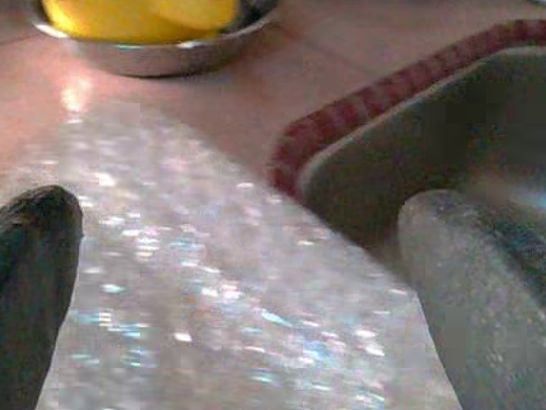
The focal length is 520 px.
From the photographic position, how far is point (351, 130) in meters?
0.290

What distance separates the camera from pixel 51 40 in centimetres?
32.6

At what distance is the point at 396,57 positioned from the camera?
33.7 centimetres

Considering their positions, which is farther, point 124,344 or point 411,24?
point 411,24

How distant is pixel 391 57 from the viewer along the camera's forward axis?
33.6cm

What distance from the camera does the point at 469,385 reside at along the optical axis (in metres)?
0.081

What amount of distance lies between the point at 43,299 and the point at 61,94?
0.235 meters

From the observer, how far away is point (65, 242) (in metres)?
0.087

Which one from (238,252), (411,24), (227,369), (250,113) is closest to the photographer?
(227,369)

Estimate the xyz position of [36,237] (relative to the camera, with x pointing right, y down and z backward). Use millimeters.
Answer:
(-36, 5, -75)

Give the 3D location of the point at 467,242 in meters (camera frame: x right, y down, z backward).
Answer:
(0.029, 0.006, -0.082)

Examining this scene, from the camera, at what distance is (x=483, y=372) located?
0.255ft

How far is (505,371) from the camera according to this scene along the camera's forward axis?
73 millimetres

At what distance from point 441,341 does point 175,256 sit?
0.290 ft

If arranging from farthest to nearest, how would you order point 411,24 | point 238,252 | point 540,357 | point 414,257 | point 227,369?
point 411,24 > point 238,252 > point 227,369 > point 414,257 > point 540,357

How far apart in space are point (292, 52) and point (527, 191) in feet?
0.795

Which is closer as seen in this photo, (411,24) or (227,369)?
(227,369)

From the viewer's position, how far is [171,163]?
7.20 inches

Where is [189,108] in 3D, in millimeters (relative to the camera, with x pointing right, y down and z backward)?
(-47, -53, -278)

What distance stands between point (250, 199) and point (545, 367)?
11.4 cm

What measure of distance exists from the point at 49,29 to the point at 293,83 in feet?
0.482

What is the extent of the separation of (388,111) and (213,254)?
19.0 centimetres

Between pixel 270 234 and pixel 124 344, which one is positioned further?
pixel 270 234
